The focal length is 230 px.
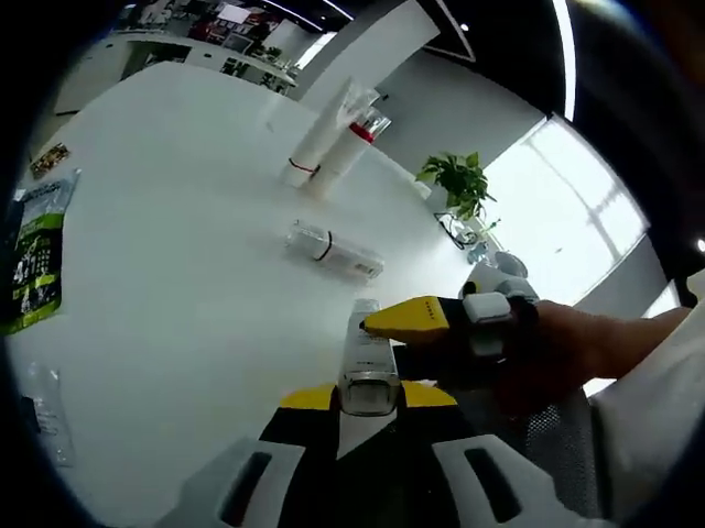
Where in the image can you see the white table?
(165,220)

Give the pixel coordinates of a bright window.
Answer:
(562,209)

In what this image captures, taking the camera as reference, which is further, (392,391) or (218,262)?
(218,262)

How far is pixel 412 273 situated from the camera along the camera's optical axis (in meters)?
0.410

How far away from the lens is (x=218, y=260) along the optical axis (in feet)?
0.544

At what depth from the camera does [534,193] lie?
1874 mm

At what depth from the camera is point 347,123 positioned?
0.265 meters

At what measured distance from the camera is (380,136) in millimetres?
2803

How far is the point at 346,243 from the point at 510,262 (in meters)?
0.174

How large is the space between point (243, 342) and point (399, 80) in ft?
12.736

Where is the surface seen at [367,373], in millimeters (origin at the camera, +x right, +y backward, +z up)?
(2, -96, -42)

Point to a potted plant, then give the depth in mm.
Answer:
[457,182], 960 mm

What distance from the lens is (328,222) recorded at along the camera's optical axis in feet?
1.056

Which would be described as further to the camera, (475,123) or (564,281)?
(475,123)

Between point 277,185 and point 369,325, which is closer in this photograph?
point 369,325

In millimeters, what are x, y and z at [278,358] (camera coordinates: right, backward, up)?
(-62, -154, -59)

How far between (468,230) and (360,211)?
0.921 m

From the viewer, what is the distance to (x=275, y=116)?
0.491 metres

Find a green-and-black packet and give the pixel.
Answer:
[35,259]

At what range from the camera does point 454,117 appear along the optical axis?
2238 mm

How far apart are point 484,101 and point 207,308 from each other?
10.857 ft
